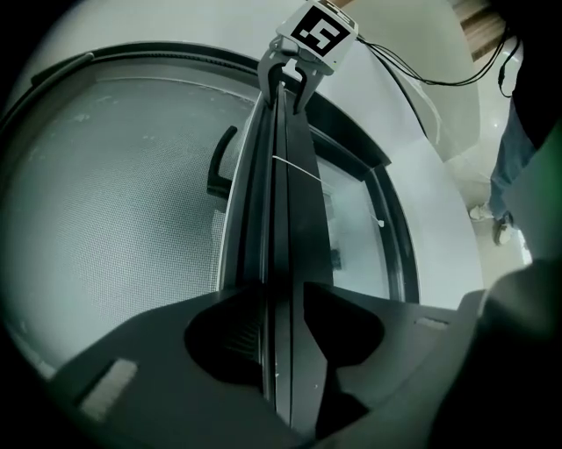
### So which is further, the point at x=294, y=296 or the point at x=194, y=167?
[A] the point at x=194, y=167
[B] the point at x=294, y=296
A

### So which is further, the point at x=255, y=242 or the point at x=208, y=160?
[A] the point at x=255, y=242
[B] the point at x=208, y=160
B

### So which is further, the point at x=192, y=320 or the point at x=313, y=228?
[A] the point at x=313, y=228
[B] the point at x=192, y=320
A

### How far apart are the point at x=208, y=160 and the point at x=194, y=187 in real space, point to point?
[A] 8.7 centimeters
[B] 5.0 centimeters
B

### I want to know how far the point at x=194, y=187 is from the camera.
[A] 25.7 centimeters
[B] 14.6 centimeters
B

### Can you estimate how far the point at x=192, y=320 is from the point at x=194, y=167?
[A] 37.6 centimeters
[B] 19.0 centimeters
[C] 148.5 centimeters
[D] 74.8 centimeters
B

